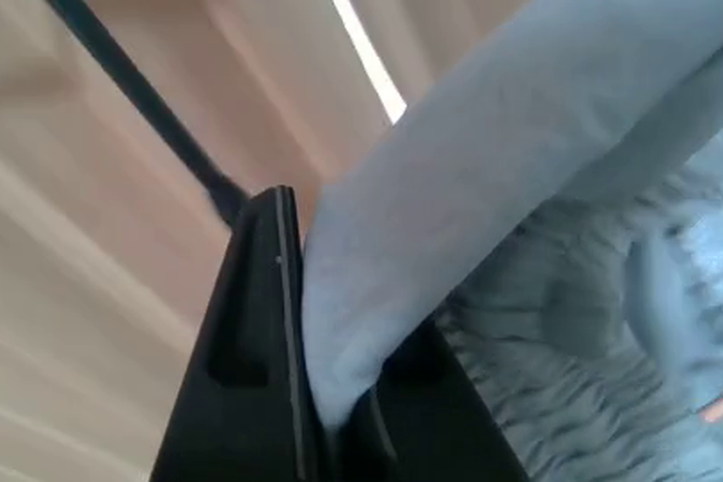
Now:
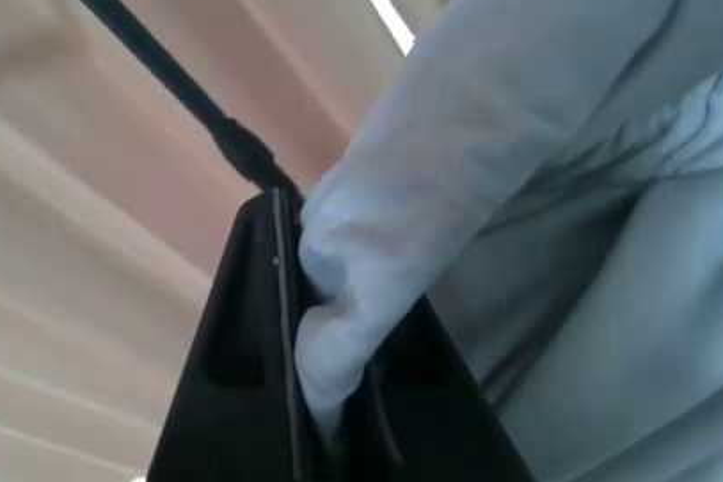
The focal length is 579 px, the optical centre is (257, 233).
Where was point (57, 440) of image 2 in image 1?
[12, 469]
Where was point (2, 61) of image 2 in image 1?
out of view
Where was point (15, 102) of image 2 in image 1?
[6, 133]
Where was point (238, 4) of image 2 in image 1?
[236, 58]
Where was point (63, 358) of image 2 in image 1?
[26, 386]
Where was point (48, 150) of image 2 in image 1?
[35, 181]
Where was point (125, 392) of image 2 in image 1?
[87, 423]
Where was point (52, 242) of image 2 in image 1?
[28, 271]
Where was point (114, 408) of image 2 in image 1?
[74, 439]
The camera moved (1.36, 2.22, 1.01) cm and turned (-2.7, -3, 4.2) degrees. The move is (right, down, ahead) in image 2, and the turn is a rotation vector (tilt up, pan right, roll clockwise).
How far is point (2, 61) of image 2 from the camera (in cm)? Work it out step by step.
Match in image 1: out of view, so can't triangulate
Estimated depth ≈ 57.9 cm
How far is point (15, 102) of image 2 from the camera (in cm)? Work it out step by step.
Match in image 1: (6, 133)
Lens distortion: small
Without the rotation = (6, 133) rotated by (2.7, 3, -4.2) degrees = (32, 125)
Shift in y = 125 - 102 = 23 px
Pixels from centre = 125 - 233 = -108 px
Depth = (focal length · move down - pixels from centre · move ahead) / shift = (579 · 2.22 - (-108) · 1.01) / 23 = (1285.38 - (-109.08)) / 23 = 1394.46 / 23 = 60.6 cm
